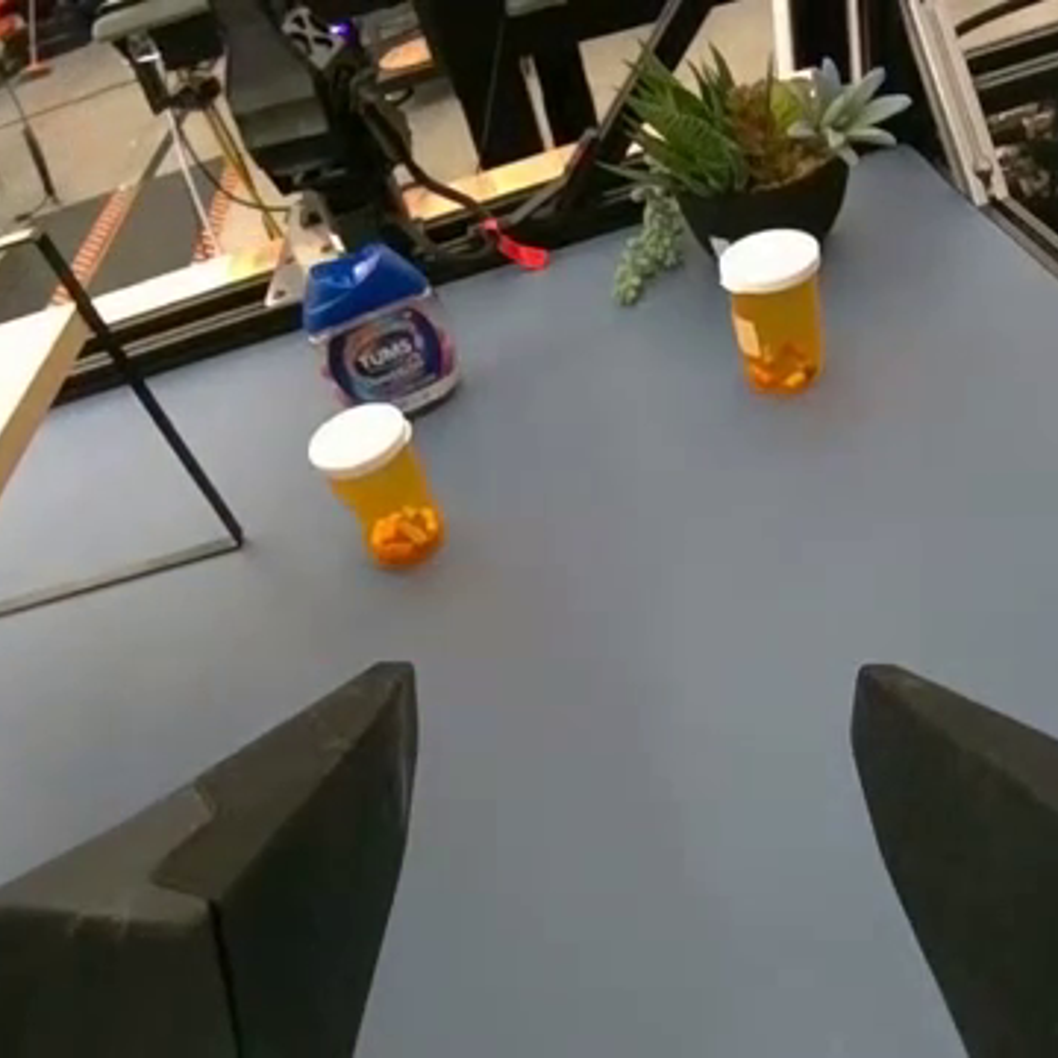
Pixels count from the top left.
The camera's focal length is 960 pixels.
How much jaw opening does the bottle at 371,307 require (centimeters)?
Approximately 6.7 centimeters
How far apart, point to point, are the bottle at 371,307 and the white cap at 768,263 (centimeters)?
Approximately 20.4 centimeters
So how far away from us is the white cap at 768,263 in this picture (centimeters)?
Approximately 43.7 centimeters
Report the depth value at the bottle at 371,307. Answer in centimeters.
Approximately 50.0 centimeters
